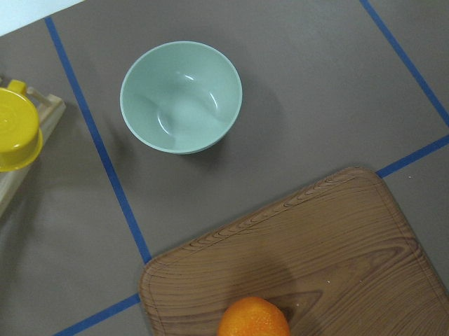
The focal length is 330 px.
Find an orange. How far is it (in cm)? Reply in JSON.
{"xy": [251, 316], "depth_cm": 30.3}
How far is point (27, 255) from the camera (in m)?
0.382
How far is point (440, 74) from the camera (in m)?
0.411
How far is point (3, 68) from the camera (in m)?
0.445
